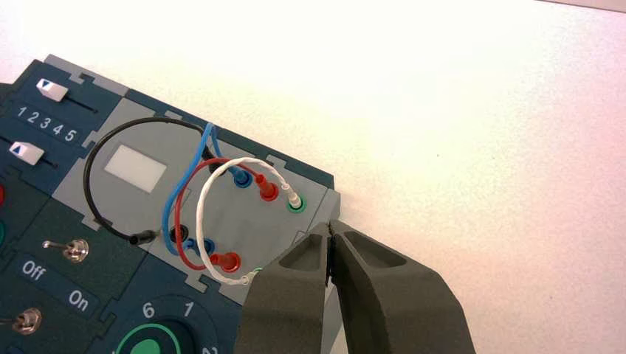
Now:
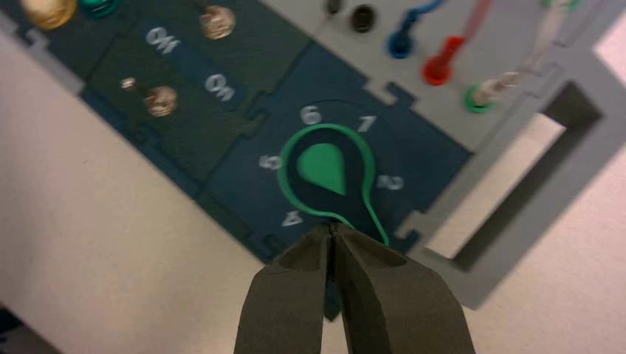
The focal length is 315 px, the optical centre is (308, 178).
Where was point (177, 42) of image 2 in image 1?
[43, 270]
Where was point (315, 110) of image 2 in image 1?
[150, 306]
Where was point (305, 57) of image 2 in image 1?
[142, 266]
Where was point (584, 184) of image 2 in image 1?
[338, 324]
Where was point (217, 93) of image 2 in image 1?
[78, 305]
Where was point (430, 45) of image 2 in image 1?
[225, 245]
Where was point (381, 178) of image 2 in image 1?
[203, 350]
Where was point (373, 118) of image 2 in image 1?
[192, 304]
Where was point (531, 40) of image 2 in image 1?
[286, 231]
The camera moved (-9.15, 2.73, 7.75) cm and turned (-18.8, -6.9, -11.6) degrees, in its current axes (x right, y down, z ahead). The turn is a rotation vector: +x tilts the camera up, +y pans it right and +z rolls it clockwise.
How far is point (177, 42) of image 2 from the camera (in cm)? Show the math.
Match in image 1: (43, 270)
Lens distortion: small
Corrected for the turn = (43, 270) rotated by (18.8, 6.9, 11.6) degrees = (103, 116)
Disparity in x = 103 - 177 = -74 px
Pixels from centre = 103 - 308 = -205 px
Depth = (focal length * move right - pixels from centre * move ahead) / disparity = (315 * (-9.15) - (-205) * 7.75) / (-74) = (-2882.25 - (-1588.75)) / (-74) = -1293.5 / (-74) = 17.5 cm
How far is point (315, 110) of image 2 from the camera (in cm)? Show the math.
Match in image 1: (150, 306)
Lens distortion: small
Corrected for the turn = (150, 306) rotated by (18.8, 6.9, 11.6) degrees = (192, 167)
Disparity in x = 192 - 315 = -123 px
Pixels from centre = 192 - 308 = -116 px
Depth = (focal length * move right - pixels from centre * move ahead) / disparity = (315 * (-9.15) - (-116) * 7.75) / (-123) = (-2882.25 - (-899)) / (-123) = -1983.25 / (-123) = 16.1 cm
